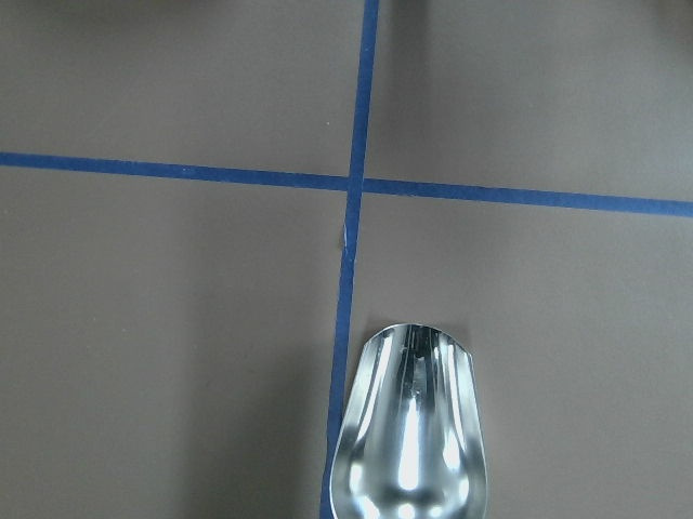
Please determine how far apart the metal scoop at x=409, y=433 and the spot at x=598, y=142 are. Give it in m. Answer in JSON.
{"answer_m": 0.231}
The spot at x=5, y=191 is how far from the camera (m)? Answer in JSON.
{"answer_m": 0.366}
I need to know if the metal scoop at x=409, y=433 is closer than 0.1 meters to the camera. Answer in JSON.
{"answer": false}
